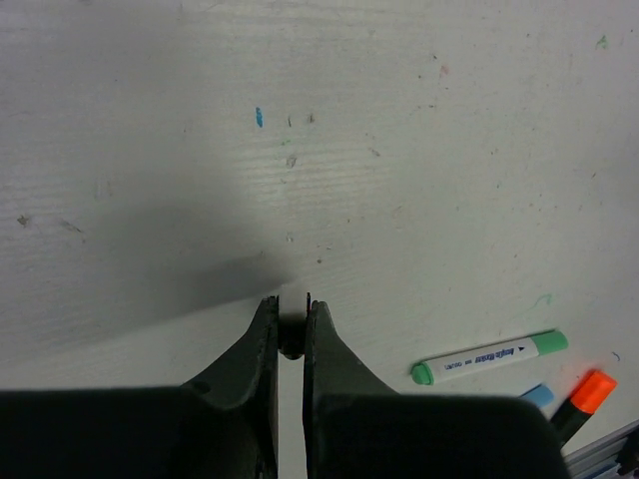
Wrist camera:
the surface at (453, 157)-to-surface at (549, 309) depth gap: 3.4 inches.
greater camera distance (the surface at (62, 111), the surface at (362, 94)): The surface at (362, 94).
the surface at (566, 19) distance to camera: 6.3 inches.
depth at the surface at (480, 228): 7.7 inches.
